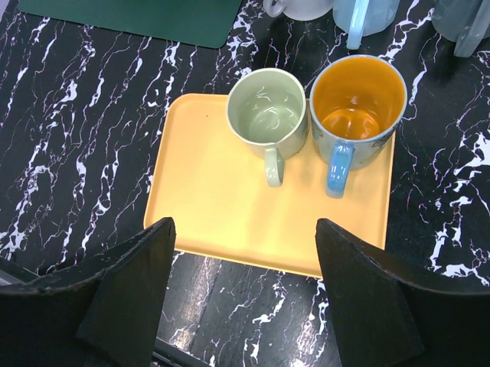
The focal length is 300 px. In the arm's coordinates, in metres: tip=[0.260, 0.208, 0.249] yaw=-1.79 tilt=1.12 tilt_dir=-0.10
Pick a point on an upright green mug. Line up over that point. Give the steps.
Upright green mug: pixel (268, 115)
Going straight down, the gripper lands at: (295, 245)
Offset right in the picture ≈ -0.026 m
Offset up in the picture ≈ 0.170 m
Picture right, in the arm's axes = (cos(yaw), sin(yaw)) = (cos(-1.79), sin(-1.79)) = (-0.217, -0.976)
Picture up, in the arm's axes = (-sin(yaw), cos(yaw)) = (0.976, -0.217)
Move = offset right × picture right + offset up × picture up = -0.026 × (-0.217, -0.976) + 0.170 × (0.976, -0.217) = (0.172, -0.012) m
New position = tip + move = (0.260, 0.208) + (0.172, -0.012) = (0.432, 0.196) m
Length of the move = √(0.172² + (-0.012)²) = 0.172 m
Lined up before the move (within 0.02 m)? 0.172 ≥ 0.02, so no
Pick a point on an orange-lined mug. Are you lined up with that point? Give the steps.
Orange-lined mug: pixel (357, 99)
Going straight down, the gripper lands at: (295, 245)
Offset right in the picture ≈ 0.085 m
Offset up in the picture ≈ 0.162 m
Picture right, in the arm's axes = (cos(yaw), sin(yaw)) = (cos(-1.79), sin(-1.79)) = (-0.217, -0.976)
Picture up, in the arm's axes = (-sin(yaw), cos(yaw)) = (0.976, -0.217)
Move = offset right × picture right + offset up × picture up = 0.085 × (-0.217, -0.976) + 0.162 × (0.976, -0.217) = (0.140, -0.118) m
New position = tip + move = (0.260, 0.208) + (0.140, -0.118) = (0.400, 0.090) m
Length of the move = √(0.140² + (-0.118)²) = 0.183 m
Lined up (within 0.02 m)? 0.183 ≥ 0.02, so no
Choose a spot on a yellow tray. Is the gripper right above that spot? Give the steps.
Yellow tray: pixel (214, 206)
Going straight down, the gripper lands at: (295, 245)
Offset right in the picture ≈ -0.104 m
Offset up in the picture ≈ 0.053 m
Picture right, in the arm's axes = (cos(yaw), sin(yaw)) = (cos(-1.79), sin(-1.79)) = (-0.217, -0.976)
Picture up, in the arm's axes = (-sin(yaw), cos(yaw)) = (0.976, -0.217)
Move = offset right × picture right + offset up × picture up = -0.104 × (-0.217, -0.976) + 0.053 × (0.976, -0.217) = (0.074, 0.090) m
New position = tip + move = (0.260, 0.208) + (0.074, 0.090) = (0.334, 0.298) m
Length of the move = √(0.074² + 0.090²) = 0.117 m
Lined up (within 0.02 m)? 0.117 ≥ 0.02, so no
